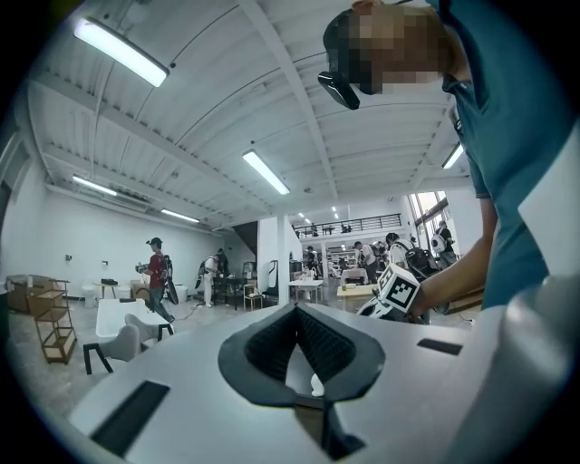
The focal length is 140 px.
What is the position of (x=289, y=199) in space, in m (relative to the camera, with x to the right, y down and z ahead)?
(-0.056, -0.950, 3.652)

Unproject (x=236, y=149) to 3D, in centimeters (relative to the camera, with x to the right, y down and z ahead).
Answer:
(-85.8, -133.2, 186.0)

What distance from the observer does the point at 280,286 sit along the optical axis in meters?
3.406

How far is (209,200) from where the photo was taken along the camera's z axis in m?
3.383

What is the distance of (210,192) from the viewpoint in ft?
9.813

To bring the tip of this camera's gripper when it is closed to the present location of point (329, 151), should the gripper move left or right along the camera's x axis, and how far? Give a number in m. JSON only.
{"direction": "right", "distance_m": 0.610}

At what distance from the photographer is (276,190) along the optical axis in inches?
125.37

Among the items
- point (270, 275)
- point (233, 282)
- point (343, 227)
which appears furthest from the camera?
point (343, 227)

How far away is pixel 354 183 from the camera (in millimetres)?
2877

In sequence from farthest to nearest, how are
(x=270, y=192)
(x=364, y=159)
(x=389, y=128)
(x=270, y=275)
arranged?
(x=270, y=275) → (x=270, y=192) → (x=364, y=159) → (x=389, y=128)

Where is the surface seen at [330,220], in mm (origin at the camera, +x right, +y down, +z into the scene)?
(1626, -583, 5584)

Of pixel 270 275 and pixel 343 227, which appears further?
pixel 343 227

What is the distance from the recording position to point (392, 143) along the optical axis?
1.661 m

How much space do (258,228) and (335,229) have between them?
3.135m

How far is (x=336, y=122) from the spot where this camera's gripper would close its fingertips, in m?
2.125

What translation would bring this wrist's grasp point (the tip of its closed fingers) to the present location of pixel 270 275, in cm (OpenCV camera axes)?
(-68.1, 124.4, 411.8)

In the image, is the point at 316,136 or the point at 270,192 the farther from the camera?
the point at 270,192

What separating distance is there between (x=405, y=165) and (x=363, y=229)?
143.56 inches

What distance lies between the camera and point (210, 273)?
11.916 feet

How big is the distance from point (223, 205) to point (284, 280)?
2.748 m

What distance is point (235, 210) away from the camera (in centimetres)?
413.6

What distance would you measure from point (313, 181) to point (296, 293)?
2.704 meters

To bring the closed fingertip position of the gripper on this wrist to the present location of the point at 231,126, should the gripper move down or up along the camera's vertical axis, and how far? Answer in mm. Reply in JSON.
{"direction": "up", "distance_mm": 1483}

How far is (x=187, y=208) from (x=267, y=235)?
8.678 feet

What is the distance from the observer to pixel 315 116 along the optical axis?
1381mm

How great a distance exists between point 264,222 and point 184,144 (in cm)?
317.9

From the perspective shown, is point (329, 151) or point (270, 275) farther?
point (270, 275)
